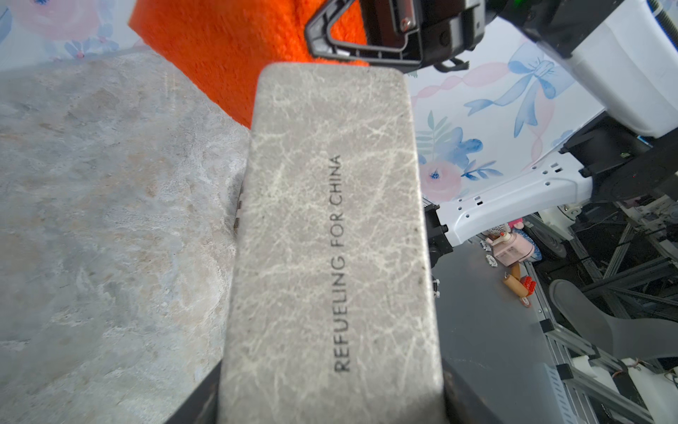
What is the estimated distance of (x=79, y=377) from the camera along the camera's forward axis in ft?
0.78

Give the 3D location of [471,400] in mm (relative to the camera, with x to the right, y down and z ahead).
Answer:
(41, 52, 71)

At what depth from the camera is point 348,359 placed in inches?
2.65

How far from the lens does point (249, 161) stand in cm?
9.1

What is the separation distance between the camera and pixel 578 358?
62.0cm

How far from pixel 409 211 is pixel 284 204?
0.04 m

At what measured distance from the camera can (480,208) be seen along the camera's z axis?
377 millimetres

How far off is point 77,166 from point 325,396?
0.49 meters

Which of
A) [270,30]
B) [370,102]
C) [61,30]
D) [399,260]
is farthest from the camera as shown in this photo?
[61,30]

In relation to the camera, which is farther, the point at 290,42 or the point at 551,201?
the point at 551,201

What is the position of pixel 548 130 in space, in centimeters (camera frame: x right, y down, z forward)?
(51.5, -19.3, 57.0)

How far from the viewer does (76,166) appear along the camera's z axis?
35.4 cm

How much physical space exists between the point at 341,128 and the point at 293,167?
0.03 m

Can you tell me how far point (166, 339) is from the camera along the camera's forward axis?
0.930ft

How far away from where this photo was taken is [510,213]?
1.198 feet

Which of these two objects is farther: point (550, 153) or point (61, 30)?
point (61, 30)

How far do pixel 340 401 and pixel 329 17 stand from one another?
0.17m

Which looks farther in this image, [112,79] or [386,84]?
[112,79]

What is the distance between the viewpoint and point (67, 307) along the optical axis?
0.26 m

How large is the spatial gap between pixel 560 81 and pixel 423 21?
57.3 cm

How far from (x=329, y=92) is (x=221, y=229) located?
1.164 feet

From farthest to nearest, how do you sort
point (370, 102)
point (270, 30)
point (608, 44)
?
1. point (608, 44)
2. point (270, 30)
3. point (370, 102)

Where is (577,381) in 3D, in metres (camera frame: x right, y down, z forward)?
(0.568, 0.360, 0.551)
